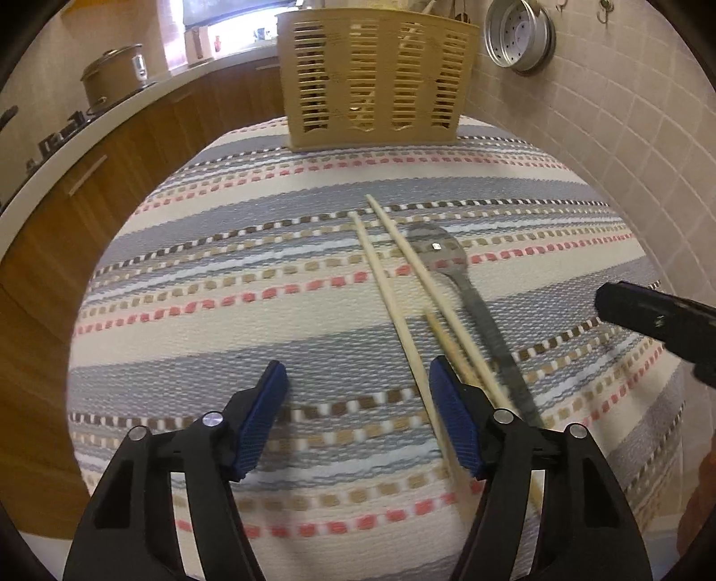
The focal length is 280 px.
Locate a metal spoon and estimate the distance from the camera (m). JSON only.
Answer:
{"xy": [452, 268], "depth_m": 0.163}

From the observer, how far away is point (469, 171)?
0.229 meters

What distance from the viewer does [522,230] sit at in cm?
18.8

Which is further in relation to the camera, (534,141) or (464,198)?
(534,141)

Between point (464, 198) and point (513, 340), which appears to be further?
point (464, 198)

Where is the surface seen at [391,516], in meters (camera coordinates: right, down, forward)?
(0.014, 0.096, 0.090)

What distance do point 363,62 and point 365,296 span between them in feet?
0.653

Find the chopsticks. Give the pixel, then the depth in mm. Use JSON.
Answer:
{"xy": [400, 323], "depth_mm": 142}

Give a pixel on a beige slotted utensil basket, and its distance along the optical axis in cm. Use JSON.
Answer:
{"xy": [371, 81], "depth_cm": 18.8}

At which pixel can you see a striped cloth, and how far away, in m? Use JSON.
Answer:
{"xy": [223, 277], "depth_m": 0.157}

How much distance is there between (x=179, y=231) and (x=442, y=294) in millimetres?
199

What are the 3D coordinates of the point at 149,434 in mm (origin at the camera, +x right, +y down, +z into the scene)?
(-68, 45, 61)

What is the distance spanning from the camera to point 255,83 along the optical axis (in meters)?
0.791

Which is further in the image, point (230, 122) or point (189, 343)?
point (230, 122)

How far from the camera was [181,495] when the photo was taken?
0.087 meters

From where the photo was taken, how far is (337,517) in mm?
90

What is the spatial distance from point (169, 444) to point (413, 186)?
227 mm

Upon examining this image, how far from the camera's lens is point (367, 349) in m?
0.134

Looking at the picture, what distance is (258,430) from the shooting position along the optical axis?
8.2 centimetres

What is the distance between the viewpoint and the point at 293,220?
18.4cm

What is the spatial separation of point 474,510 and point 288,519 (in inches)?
3.31
